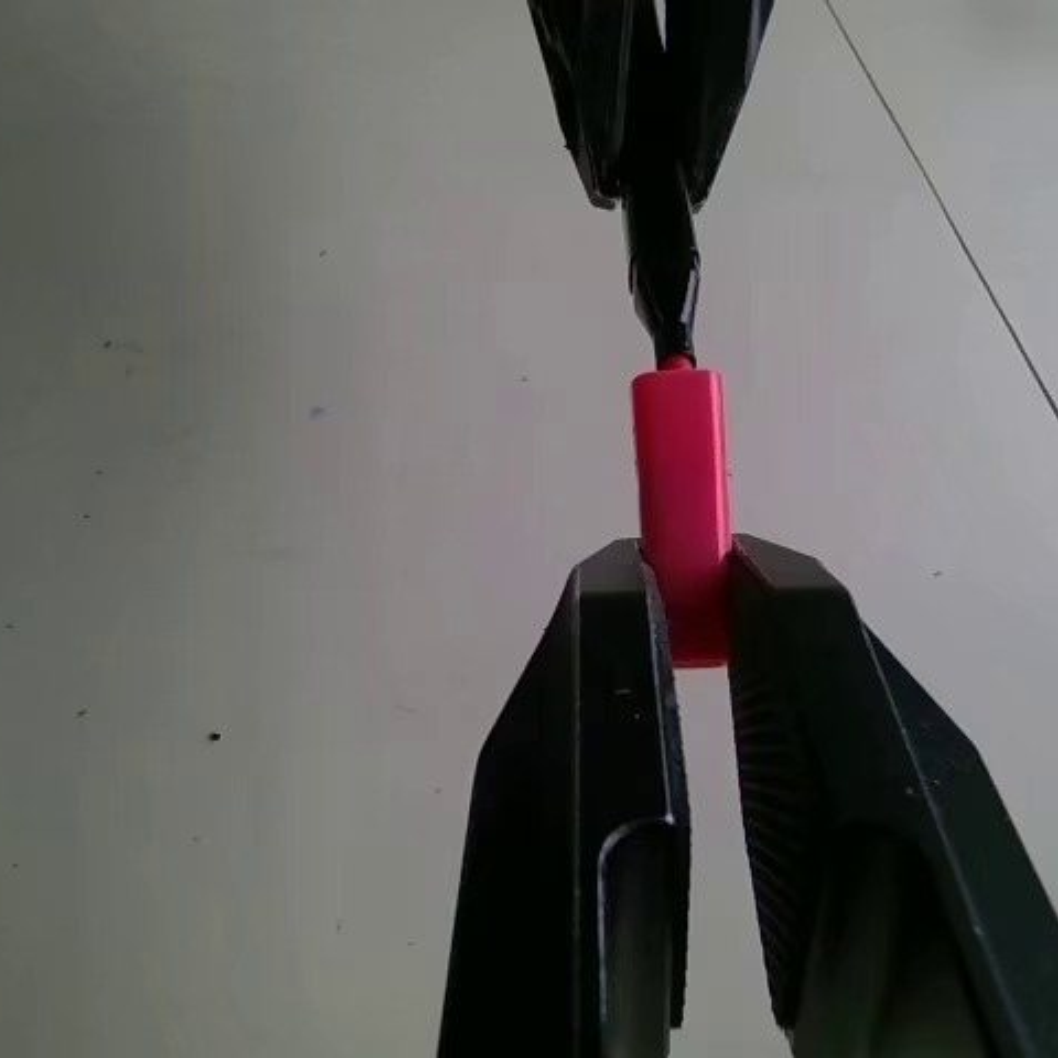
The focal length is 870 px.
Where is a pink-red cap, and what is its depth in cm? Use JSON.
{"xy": [682, 490], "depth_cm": 9.7}
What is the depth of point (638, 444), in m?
0.098
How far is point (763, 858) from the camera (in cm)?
7.5
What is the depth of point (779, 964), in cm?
7.1
